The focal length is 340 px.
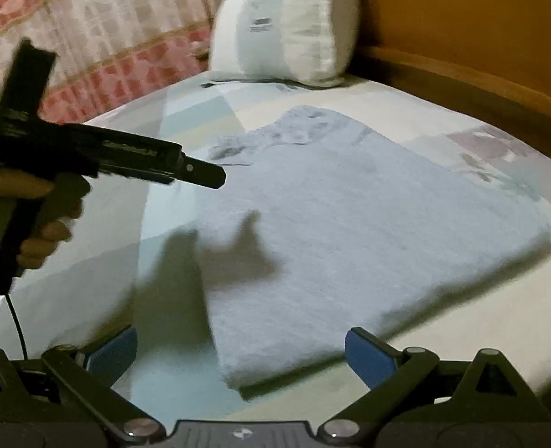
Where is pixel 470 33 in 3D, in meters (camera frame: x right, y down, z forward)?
(0.325, -0.315, 0.427)

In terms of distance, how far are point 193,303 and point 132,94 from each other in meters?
2.49

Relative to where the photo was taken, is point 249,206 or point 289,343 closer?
point 289,343

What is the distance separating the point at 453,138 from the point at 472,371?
0.40m

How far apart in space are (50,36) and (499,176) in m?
2.80

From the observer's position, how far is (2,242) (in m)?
0.19

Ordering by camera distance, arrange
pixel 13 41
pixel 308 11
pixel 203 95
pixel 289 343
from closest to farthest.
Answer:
1. pixel 289 343
2. pixel 308 11
3. pixel 203 95
4. pixel 13 41

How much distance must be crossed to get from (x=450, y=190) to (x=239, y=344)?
24.4cm

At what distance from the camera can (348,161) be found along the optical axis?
0.38m

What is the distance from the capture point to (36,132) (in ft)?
0.55

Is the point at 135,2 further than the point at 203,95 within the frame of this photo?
Yes

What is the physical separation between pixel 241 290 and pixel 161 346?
0.251 feet

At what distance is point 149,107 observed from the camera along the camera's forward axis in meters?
1.08

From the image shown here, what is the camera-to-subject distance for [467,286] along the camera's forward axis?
0.704ft

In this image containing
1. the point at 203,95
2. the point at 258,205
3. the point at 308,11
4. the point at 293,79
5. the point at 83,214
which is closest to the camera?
the point at 258,205

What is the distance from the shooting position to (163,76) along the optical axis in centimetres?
228.8

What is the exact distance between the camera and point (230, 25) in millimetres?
908

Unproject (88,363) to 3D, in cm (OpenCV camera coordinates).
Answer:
(-5.5, 4.1, 8.4)

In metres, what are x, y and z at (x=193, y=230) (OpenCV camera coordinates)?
(-0.088, 0.007, 0.357)

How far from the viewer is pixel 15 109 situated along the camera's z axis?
0.517ft

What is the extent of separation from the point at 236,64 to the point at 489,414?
1023 mm

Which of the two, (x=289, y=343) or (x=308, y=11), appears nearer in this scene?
(x=289, y=343)

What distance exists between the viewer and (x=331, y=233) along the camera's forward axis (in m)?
0.30
